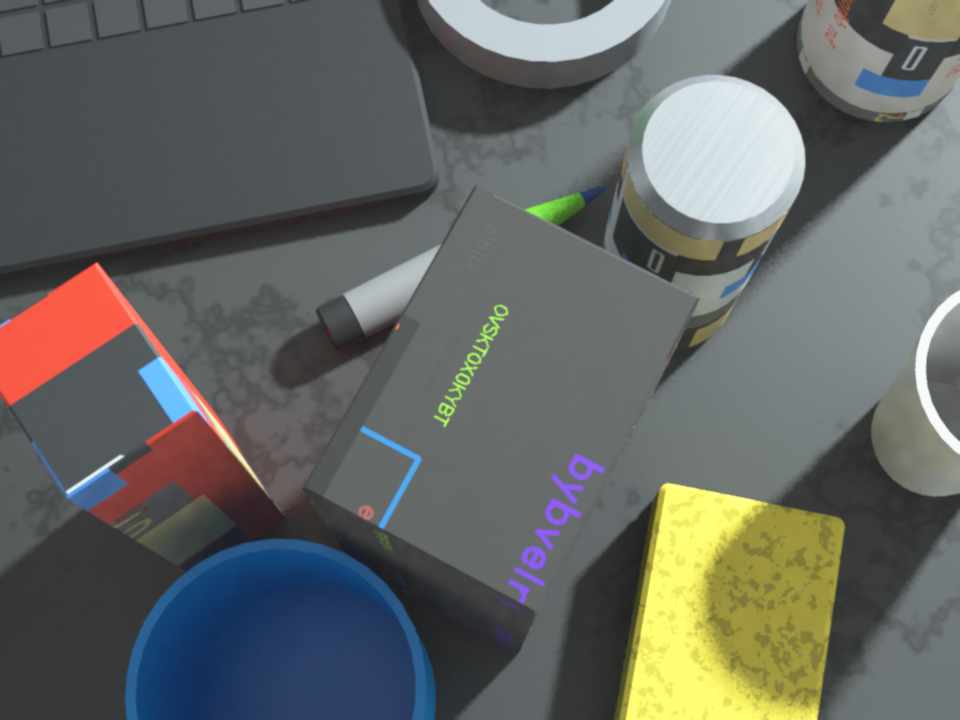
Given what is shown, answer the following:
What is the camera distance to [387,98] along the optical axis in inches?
22.77

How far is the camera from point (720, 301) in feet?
1.665

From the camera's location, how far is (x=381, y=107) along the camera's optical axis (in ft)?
1.894

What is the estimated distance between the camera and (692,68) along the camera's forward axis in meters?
0.595

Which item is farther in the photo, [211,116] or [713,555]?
[211,116]

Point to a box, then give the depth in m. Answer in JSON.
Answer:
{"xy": [496, 415], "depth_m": 0.392}

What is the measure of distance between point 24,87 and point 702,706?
344 millimetres

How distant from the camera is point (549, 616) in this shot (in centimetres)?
54.1

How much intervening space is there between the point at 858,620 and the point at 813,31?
22.0 centimetres

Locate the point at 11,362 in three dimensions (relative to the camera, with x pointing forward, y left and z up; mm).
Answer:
(377, 118, -1)

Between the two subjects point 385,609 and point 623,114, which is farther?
point 623,114

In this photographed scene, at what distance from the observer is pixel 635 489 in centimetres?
55.2

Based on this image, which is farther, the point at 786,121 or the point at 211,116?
the point at 211,116

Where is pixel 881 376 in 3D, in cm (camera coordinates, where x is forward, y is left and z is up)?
(56.3, -15.1, -0.6)

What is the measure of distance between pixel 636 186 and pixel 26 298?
255 millimetres

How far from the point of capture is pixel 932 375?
552mm

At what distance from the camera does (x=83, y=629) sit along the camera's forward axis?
53.9 centimetres

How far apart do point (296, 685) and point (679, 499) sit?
0.494ft
